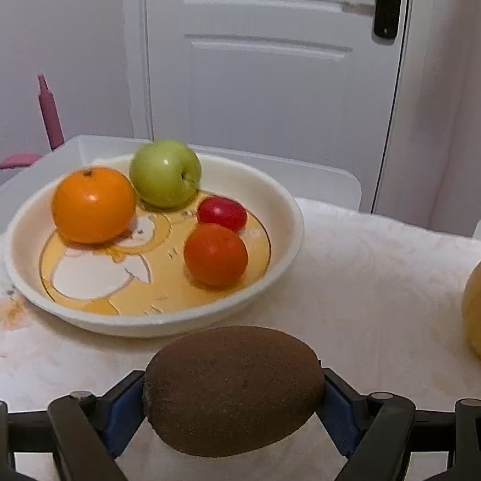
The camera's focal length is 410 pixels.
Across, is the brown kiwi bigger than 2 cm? Yes
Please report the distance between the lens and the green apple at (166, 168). About 29.7 cm
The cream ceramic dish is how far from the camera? About 31.2 cm
